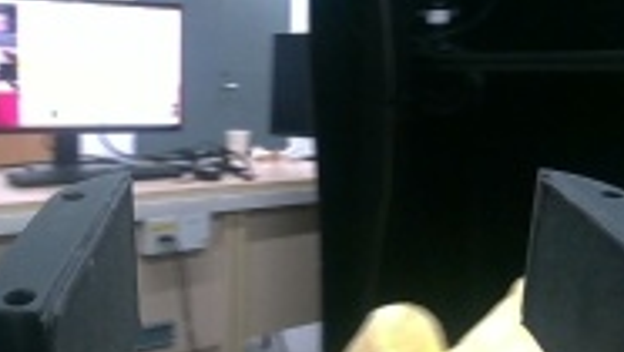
Find the depth of pixel <266, 11>.
It's 5.2 m away.

Estimate how far from the lens pixel <370, 82> is.
Its depth is about 1.6 m.

Could you estimate how far pixel <390, 108> is from the camera?
I'd say 1.6 m.

Which of pixel <451, 296> and pixel <541, 269> is at the greater distance from the camera?
It would be pixel <451, 296>.

Pixel <474, 256> — depth?
Around 1.7 m.

Length of the straight line joining pixel <233, 279> and pixel <266, 11>?
Approximately 3.7 m.

Pixel <233, 279> closer than 1.2 m to the lens? (Y/N)
N

What's the 3D distance pixel <541, 269> to pixel <370, 82>?
Close to 1.5 m.

